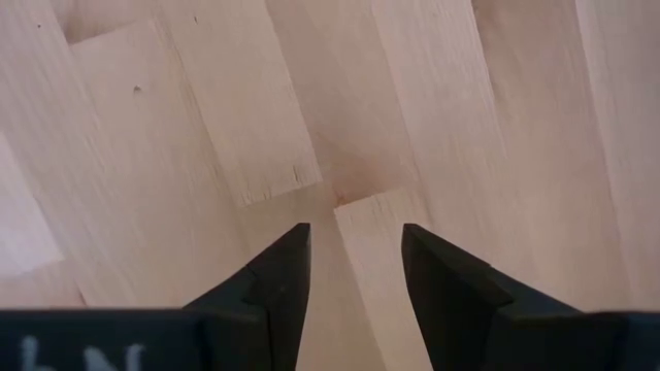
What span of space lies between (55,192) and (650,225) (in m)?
0.310

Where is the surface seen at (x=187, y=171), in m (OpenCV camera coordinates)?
(-0.071, -0.008, 0.167)

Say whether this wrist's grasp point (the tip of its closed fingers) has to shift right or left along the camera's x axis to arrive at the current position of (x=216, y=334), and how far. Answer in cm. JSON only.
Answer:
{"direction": "left", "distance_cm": 2.3}

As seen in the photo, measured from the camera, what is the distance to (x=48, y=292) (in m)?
0.175

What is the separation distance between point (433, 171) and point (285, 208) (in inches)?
3.06

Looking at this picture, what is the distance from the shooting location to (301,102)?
0.164 metres

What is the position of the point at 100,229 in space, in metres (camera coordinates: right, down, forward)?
(-0.118, 0.022, 0.170)

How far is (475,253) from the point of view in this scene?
176mm

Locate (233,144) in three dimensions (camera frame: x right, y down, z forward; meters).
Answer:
(-0.048, -0.021, 0.166)

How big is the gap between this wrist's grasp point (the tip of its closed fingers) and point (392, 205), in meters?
0.067

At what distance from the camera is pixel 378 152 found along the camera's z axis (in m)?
0.168

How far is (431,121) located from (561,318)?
13.2cm

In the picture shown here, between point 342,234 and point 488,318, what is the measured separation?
0.115m

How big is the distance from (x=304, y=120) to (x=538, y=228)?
0.135m

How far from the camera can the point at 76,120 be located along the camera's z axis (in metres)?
0.163

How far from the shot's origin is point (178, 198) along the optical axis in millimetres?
169

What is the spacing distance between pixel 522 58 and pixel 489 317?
0.493ft

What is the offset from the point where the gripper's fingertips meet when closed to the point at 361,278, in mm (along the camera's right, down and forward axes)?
(6, 30, 68)

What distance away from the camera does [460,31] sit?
161mm

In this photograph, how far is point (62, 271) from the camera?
0.173 metres

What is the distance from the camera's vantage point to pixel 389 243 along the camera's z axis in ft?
0.573

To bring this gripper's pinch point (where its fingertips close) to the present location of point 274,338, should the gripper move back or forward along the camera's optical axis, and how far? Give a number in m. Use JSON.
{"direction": "back", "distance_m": 0.048}
